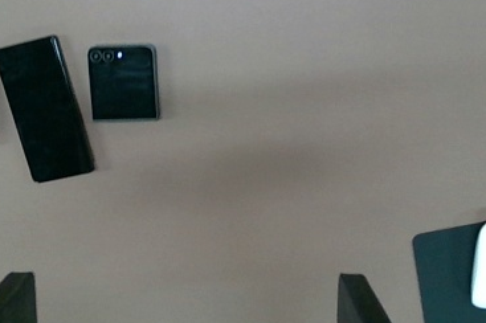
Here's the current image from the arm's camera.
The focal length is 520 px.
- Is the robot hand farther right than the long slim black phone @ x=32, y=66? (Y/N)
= Y
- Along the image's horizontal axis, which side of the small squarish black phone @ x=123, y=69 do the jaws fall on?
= right
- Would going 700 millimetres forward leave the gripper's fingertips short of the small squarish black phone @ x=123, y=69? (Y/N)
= N
